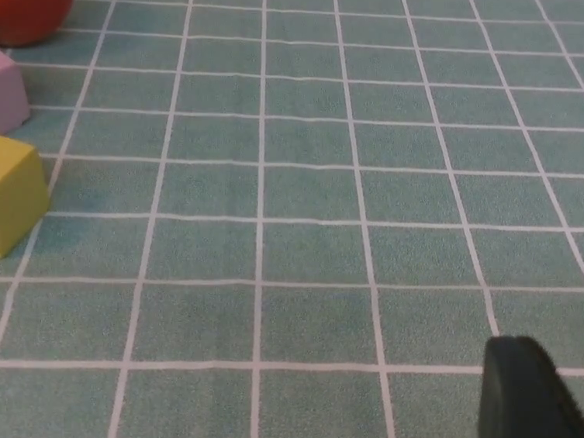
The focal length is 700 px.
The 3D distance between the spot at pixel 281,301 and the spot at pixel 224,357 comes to 35 mm.
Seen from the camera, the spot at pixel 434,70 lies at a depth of 418 mm.
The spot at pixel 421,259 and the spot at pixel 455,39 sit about 199 mm from each other.
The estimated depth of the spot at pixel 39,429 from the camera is 241 mm.
